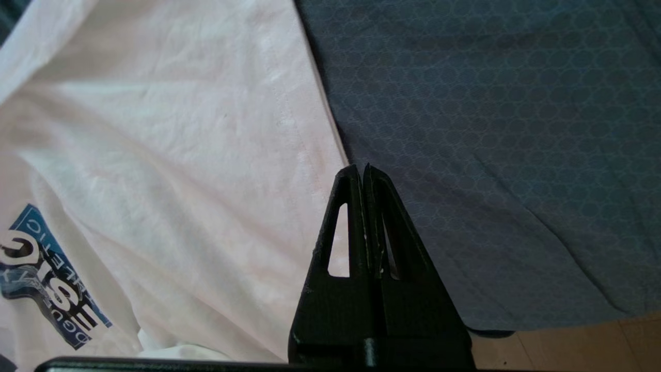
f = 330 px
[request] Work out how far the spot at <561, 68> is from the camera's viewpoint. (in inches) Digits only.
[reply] 5
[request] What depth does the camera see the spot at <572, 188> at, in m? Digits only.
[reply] 0.15
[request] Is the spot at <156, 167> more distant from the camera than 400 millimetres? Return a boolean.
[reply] False
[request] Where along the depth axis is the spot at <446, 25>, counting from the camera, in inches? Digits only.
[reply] 6
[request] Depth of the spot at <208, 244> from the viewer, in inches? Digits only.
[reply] 9
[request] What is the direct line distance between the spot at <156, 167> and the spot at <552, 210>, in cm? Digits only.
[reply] 24
